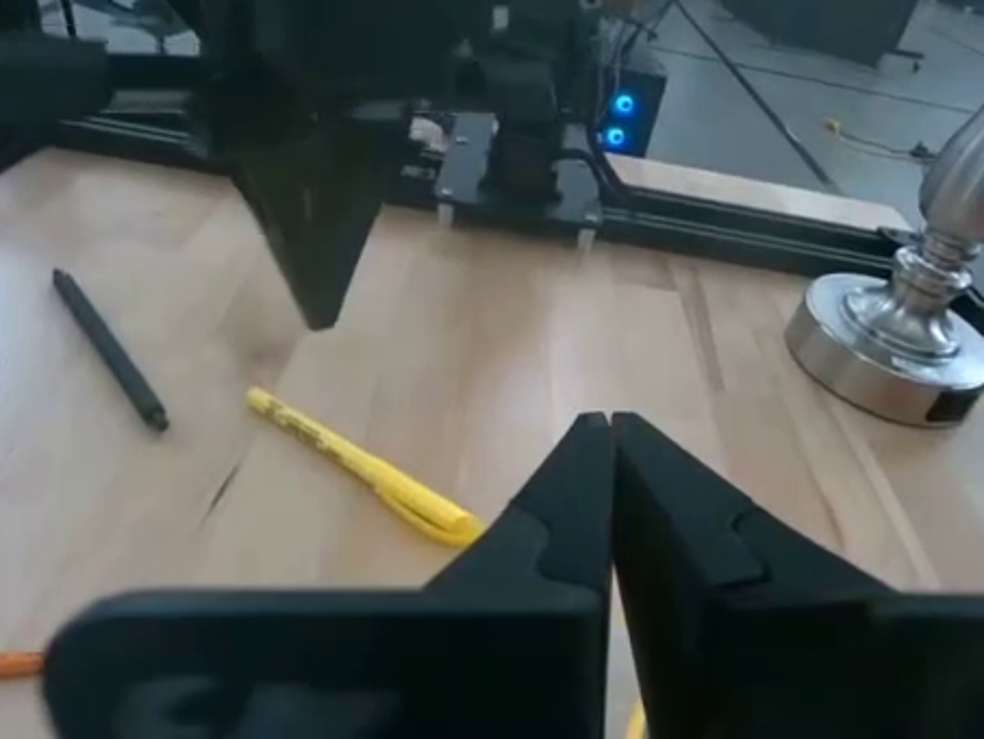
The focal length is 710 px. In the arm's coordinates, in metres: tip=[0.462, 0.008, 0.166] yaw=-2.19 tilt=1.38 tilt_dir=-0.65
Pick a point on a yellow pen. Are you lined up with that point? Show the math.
Yellow pen: pixel (429, 511)
Where the gripper would land if lowered vertically: below the image
Gap right in the image ≈ -0.031 m
Gap up in the image ≈ 0.135 m
Image right, in the arm's axes = (cos(yaw), sin(yaw)) = (cos(-2.19), sin(-2.19)) = (-0.580, -0.814)
Image up, in the arm's axes = (-sin(yaw), cos(yaw)) = (0.814, -0.580)
Move = gap right × image right + gap up × image up = -0.031 × (-0.580, -0.814) + 0.135 × (0.814, -0.580) = (0.128, -0.053) m
Target = tip + move = (0.462, 0.008) + (0.128, -0.053) = (0.590, -0.045) m
Distance to move = √(0.128² + (-0.053)²) = 0.139 m
Lined up (within 0.02 m)? 0.139 ≥ 0.02, so no
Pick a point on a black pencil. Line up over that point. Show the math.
Black pencil: pixel (96, 329)
Where the gripper would land if lowered vertically: below the image
Gap right in the image ≈ -0.213 m
Gap up in the image ≈ 0.221 m
Image right, in the arm's axes = (cos(yaw), sin(yaw)) = (cos(-2.19), sin(-2.19)) = (-0.580, -0.814)
Image up, in the arm's axes = (-sin(yaw), cos(yaw)) = (0.814, -0.580)
Move = gap right × image right + gap up × image up = -0.213 × (-0.580, -0.814) + 0.221 × (0.814, -0.580) = (0.303, 0.045) m
Target = tip + move = (0.462, 0.008) + (0.303, 0.045) = (0.765, 0.053) m
Distance to move = √(0.303² + 0.045²) = 0.306 m
Lined up before moving (within 0.02 m)? 0.306 ≥ 0.02, so no
